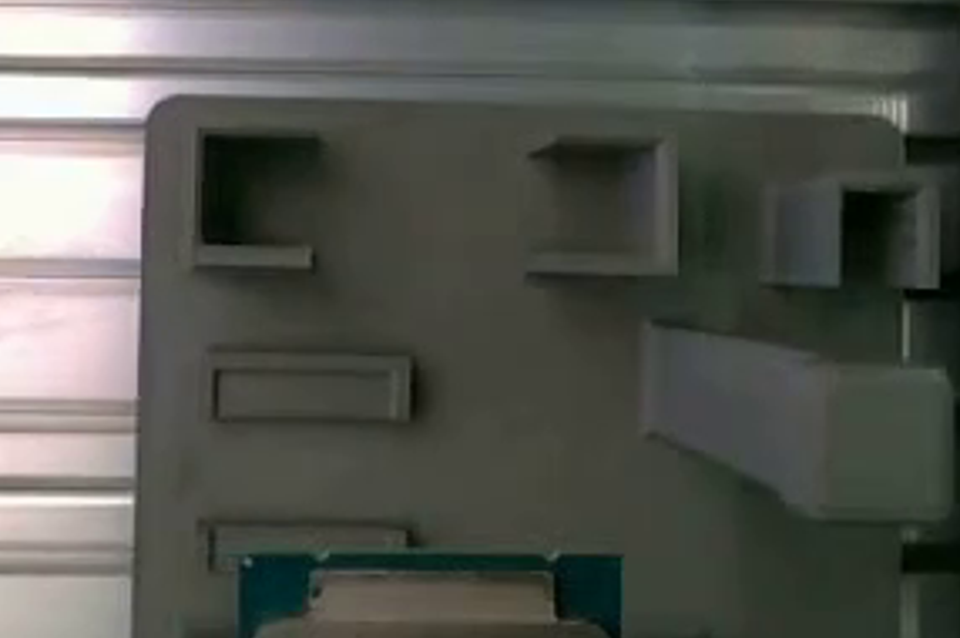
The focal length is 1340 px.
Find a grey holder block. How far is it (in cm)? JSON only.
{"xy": [844, 434], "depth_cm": 23.8}
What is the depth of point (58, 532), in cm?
37.7
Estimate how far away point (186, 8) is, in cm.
38.5
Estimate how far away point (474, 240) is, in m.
0.377
